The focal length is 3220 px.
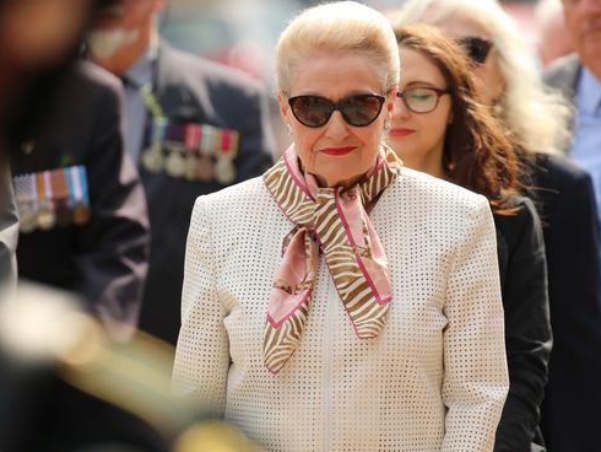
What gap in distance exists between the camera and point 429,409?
24.1 ft

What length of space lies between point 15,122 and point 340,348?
4.55 m

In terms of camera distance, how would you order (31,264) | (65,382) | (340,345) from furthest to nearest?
(31,264) → (340,345) → (65,382)

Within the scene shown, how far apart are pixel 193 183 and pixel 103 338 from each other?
9178mm

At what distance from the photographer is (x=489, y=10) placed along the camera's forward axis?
10027mm

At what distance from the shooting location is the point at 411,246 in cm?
755

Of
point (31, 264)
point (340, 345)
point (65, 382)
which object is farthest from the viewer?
point (31, 264)

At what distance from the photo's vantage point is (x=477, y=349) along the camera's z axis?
24.4 ft

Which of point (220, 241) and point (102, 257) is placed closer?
point (220, 241)

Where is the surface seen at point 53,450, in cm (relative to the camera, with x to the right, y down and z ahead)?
(-21, 19, 270)

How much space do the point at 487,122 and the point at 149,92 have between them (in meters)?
3.31

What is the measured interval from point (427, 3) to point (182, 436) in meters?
7.21

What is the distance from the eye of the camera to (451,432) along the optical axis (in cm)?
740

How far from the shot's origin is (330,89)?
25.2 ft

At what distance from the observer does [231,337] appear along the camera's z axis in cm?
742

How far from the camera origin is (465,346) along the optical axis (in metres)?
7.41

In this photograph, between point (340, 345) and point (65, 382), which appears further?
point (340, 345)

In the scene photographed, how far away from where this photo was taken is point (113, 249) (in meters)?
10.7

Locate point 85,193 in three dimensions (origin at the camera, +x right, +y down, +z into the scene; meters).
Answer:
(-0.72, -0.11, 10.76)

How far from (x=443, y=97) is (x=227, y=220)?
1.54 metres

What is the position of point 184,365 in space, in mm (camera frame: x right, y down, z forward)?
(-267, 321, 7421)

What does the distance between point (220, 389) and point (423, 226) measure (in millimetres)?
619
